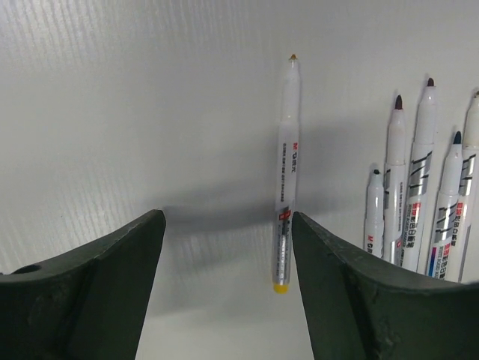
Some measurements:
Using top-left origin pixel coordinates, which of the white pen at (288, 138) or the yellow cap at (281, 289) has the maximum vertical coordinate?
the yellow cap
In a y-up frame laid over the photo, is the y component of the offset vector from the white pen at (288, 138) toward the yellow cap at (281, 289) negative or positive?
negative
